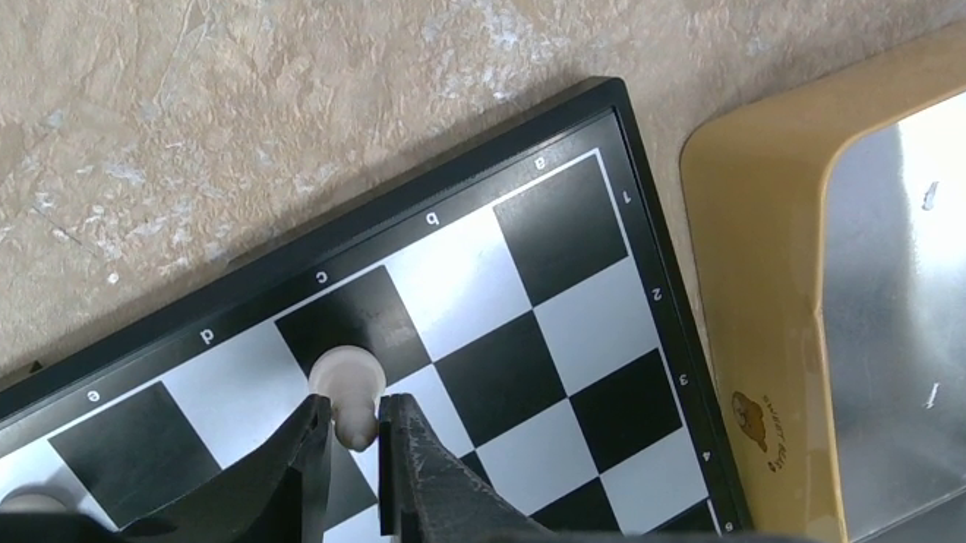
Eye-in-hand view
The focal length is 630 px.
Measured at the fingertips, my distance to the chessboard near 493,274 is 2.0 inches.
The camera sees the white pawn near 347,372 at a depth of 6.0 inches.
